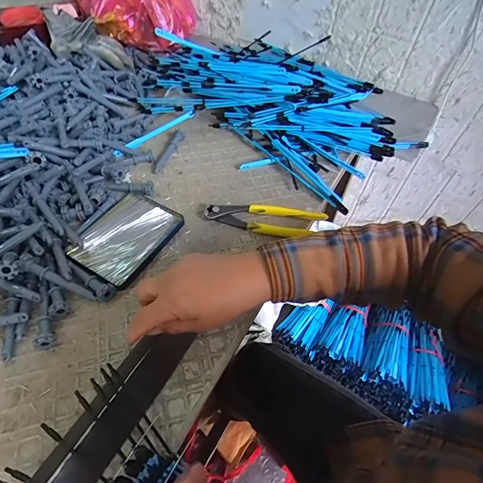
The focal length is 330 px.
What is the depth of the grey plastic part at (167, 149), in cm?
52.9
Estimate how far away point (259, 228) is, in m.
0.441
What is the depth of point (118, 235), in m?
0.424
